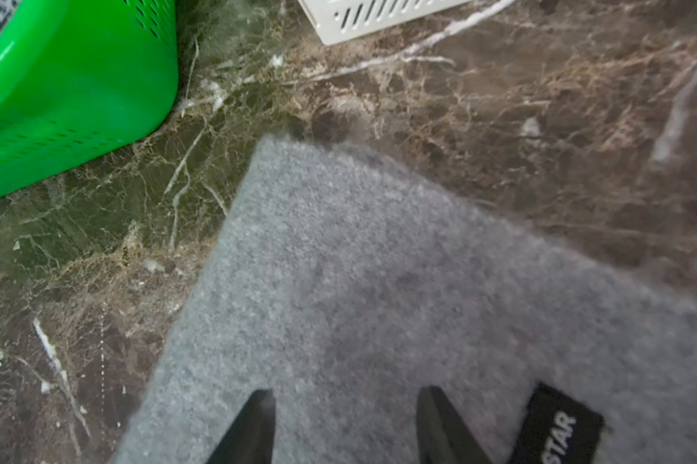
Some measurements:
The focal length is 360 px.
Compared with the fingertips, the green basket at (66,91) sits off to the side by 12.7 centimeters to the left.
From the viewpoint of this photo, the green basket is 16.2 centimeters away.
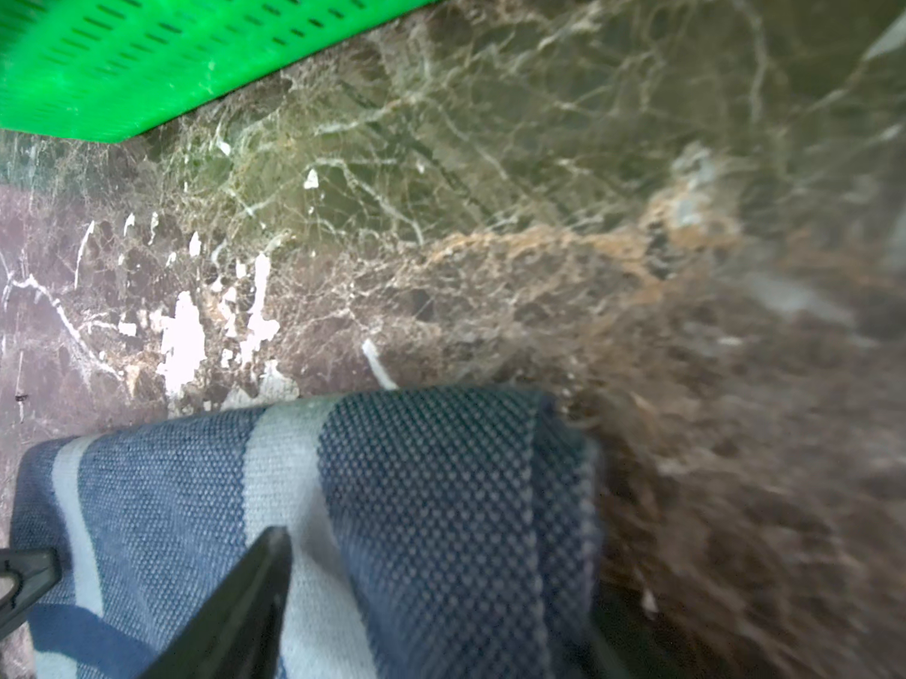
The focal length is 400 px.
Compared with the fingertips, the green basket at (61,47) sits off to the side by 9.6 centimeters to the left.
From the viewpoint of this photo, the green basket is 11.1 centimeters away.
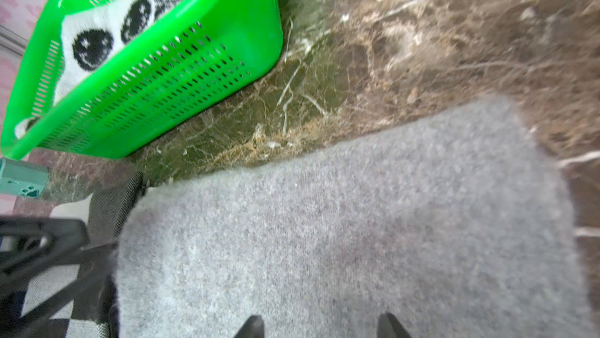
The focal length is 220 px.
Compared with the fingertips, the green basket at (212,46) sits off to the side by 9.0 centimeters to the left.
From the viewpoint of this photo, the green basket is 18.6 centimeters away.
